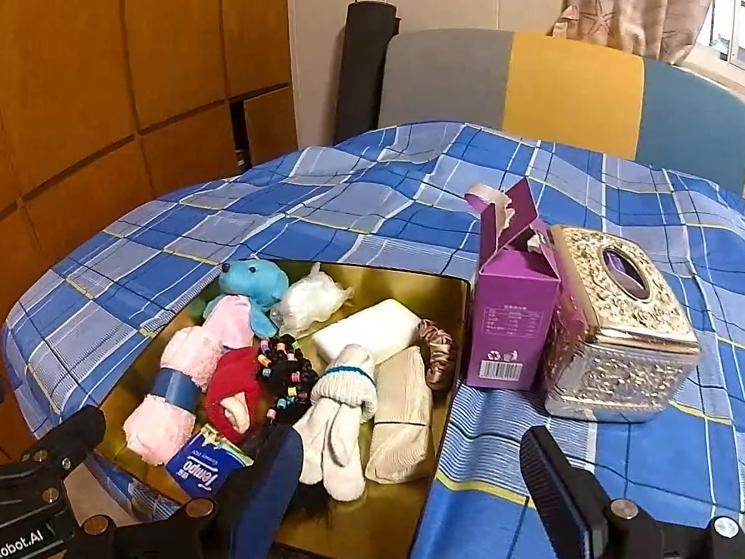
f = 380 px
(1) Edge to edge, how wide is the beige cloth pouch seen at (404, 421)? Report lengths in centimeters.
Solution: Approx. 4.2 centimeters
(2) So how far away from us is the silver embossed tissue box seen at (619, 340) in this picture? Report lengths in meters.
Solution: Approx. 0.241 meters
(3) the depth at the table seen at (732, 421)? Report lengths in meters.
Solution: Approx. 0.290 meters
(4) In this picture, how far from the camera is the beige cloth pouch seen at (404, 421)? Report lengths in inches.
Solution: Approx. 10.7 inches
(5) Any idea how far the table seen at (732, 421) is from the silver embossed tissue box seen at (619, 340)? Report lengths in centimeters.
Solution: Approx. 22.0 centimeters
